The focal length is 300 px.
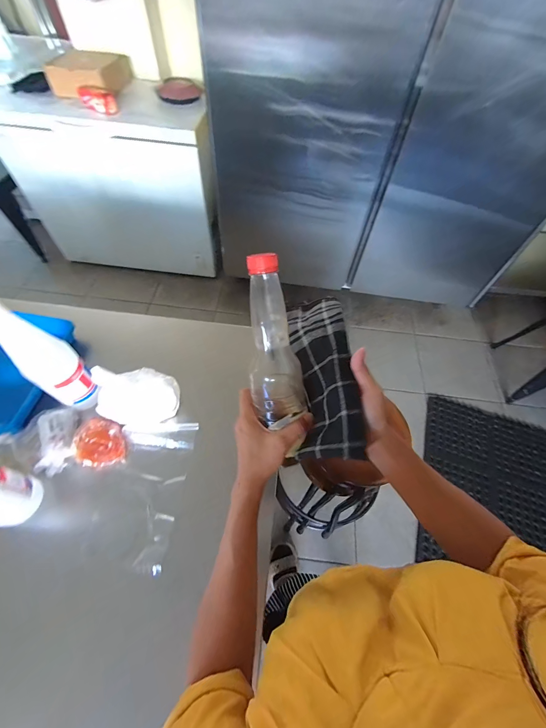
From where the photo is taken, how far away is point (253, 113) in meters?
1.186

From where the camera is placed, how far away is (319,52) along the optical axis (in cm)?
101.8

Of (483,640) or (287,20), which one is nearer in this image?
(483,640)

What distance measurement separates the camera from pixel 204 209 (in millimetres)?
1543

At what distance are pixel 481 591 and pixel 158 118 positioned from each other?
75.80 inches

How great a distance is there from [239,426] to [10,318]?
0.341 meters

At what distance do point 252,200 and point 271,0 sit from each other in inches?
24.92

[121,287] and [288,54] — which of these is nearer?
[288,54]

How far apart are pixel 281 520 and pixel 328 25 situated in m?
1.726

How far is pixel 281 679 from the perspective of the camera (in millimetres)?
207

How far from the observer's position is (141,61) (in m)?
1.524

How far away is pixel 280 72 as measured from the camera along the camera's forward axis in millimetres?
1080

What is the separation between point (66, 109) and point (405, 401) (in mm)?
2038

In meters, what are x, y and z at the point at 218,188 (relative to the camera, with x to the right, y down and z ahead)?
(-0.256, -0.821, 1.395)

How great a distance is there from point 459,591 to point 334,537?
1061 millimetres

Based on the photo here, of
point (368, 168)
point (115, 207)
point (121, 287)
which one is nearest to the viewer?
point (368, 168)

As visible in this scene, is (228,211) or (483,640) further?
(228,211)

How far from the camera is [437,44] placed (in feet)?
3.014

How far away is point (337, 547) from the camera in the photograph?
114.4cm

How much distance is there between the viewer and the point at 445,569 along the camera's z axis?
0.260 m

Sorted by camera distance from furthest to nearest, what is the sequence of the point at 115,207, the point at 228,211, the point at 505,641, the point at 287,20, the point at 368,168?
the point at 115,207
the point at 228,211
the point at 368,168
the point at 287,20
the point at 505,641

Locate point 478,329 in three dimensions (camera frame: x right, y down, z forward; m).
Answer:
(1.198, -0.199, 1.735)

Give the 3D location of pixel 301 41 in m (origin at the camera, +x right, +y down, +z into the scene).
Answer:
(0.095, -1.083, 1.003)
